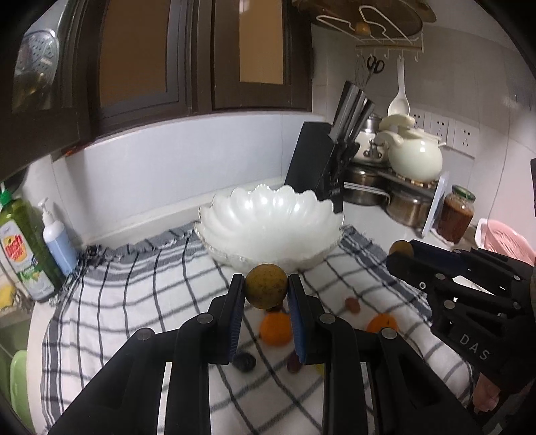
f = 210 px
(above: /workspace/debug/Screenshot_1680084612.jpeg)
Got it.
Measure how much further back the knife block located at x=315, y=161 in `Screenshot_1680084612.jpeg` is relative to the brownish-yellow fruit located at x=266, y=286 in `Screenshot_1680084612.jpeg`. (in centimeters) I'd say 33.9 cm.
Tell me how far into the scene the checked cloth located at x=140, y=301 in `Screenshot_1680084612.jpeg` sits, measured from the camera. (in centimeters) I'd say 28.6 cm.
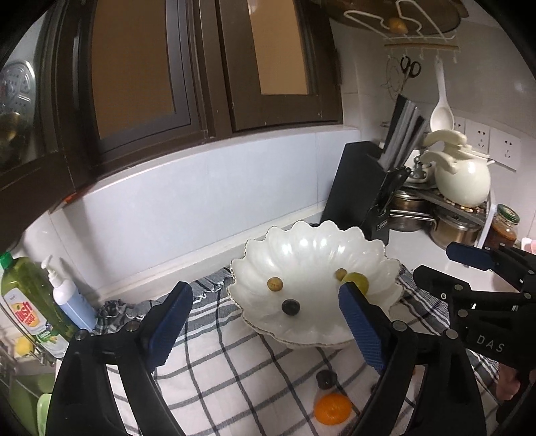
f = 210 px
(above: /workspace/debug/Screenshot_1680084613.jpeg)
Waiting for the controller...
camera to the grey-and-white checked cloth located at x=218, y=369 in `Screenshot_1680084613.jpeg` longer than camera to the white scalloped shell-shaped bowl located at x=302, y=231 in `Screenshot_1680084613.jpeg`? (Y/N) N
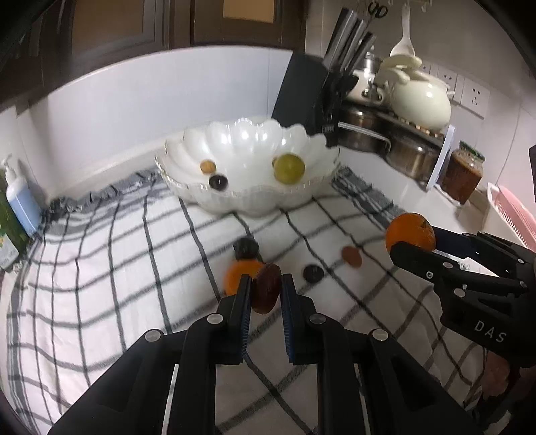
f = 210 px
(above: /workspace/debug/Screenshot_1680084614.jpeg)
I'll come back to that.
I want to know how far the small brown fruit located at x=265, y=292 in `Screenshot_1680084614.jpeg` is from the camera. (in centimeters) 11.4 cm.
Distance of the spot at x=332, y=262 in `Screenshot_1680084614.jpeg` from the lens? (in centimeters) Approximately 22.6 cm.
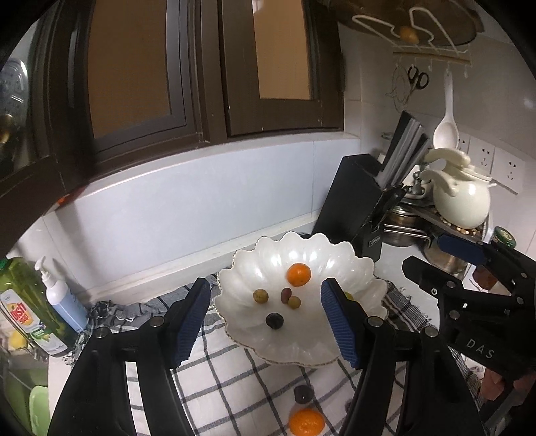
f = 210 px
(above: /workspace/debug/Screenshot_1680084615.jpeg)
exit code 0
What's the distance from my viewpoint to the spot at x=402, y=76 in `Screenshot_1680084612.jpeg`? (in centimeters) I'd say 35.5 cm.
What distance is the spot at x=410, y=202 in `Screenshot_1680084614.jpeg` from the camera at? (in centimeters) Roughly 33.1 cm.
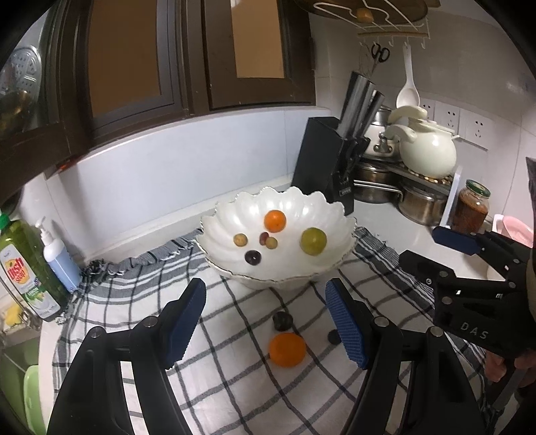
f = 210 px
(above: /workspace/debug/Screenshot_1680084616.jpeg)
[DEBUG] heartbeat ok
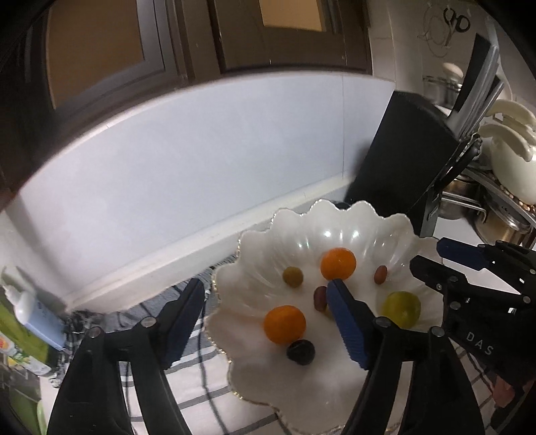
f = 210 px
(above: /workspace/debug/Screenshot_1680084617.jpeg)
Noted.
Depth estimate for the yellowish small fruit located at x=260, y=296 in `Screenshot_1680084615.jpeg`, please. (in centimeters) Around 35.3 cm.
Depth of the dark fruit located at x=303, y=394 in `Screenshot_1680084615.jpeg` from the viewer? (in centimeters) I'd say 20.3 cm.
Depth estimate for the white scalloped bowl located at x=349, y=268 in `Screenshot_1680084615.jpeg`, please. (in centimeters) The white scalloped bowl located at x=349, y=268 in `Screenshot_1680084615.jpeg` sits about 37.6 cm away.
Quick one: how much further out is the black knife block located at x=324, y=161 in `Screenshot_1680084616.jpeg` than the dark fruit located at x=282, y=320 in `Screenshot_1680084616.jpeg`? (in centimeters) Roughly 15.9 cm farther from the camera.
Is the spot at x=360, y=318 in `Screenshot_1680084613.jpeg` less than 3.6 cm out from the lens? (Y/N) N
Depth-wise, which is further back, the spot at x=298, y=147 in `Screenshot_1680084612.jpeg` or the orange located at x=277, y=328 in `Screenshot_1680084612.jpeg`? It would be the spot at x=298, y=147 in `Screenshot_1680084612.jpeg`.
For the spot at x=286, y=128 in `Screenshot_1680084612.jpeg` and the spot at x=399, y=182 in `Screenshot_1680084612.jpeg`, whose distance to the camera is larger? The spot at x=286, y=128 in `Screenshot_1680084612.jpeg` is the more distant one.
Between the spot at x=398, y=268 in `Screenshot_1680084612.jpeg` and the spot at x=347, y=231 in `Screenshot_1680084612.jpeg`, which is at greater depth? The spot at x=347, y=231 in `Screenshot_1680084612.jpeg` lies farther out.
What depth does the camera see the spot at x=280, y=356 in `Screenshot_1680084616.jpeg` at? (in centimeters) Close to 20.2 cm.
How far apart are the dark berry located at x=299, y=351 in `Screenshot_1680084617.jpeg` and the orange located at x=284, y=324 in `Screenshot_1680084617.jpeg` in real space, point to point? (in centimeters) Somewhere around 3.4 cm.
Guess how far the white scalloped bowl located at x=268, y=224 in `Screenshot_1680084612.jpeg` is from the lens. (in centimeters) The camera is 47.5 cm from the white scalloped bowl located at x=268, y=224 in `Screenshot_1680084612.jpeg`.
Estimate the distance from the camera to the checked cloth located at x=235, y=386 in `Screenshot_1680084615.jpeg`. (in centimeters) The checked cloth located at x=235, y=386 in `Screenshot_1680084615.jpeg` sits about 23.4 cm away.
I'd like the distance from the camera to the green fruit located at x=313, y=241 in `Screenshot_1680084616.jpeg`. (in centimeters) It's about 35.0 cm away.
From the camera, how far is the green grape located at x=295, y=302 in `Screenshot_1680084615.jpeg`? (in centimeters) I'd say 34.0 cm.
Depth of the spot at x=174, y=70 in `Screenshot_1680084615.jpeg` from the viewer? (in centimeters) Roughly 33.3 cm from the viewpoint.
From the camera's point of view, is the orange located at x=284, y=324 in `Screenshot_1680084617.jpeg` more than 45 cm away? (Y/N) N
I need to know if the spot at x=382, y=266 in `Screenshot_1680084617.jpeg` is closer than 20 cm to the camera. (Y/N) N
